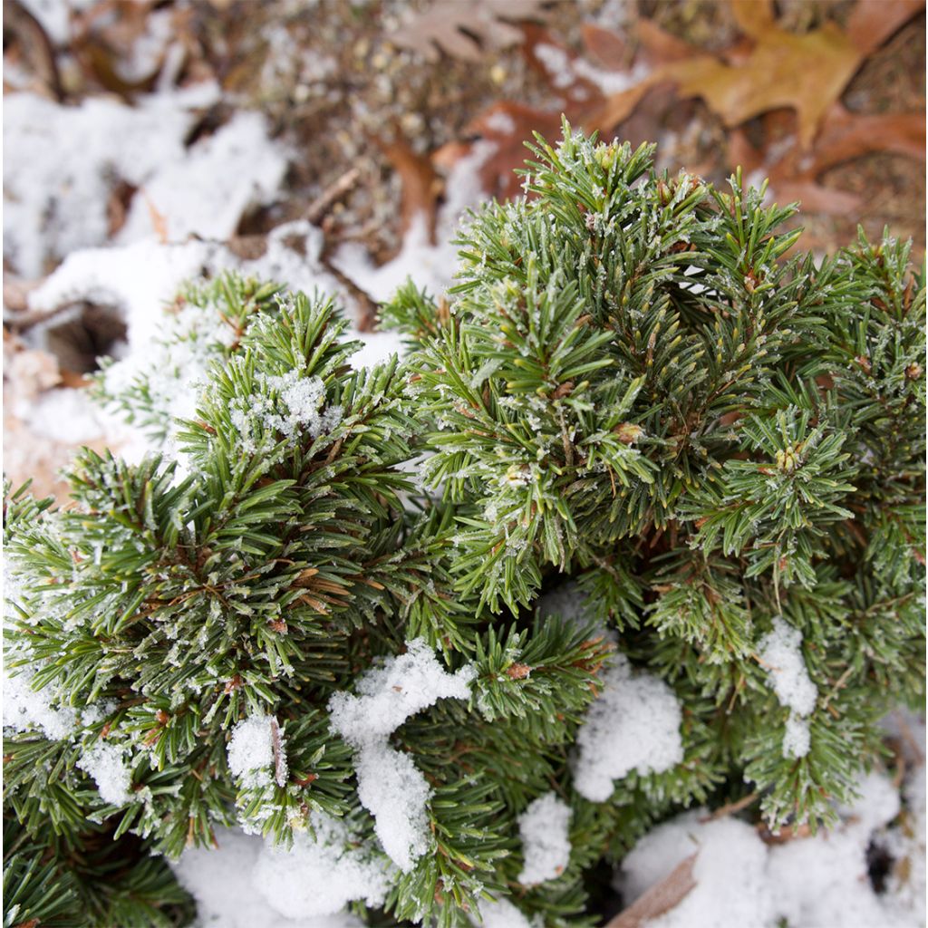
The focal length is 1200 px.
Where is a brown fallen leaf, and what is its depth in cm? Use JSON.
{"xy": [414, 183], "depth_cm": 47.6}
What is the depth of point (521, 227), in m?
0.278
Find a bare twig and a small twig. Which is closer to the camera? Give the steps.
Bare twig: at (277, 755), depth ≈ 28.1 cm
Small twig: at (356, 294), depth ≈ 39.0 cm
Compare the depths: 28.1 < 39.0
Closer to the camera: bare twig
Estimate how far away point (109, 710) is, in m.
0.289
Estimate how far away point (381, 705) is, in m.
0.300
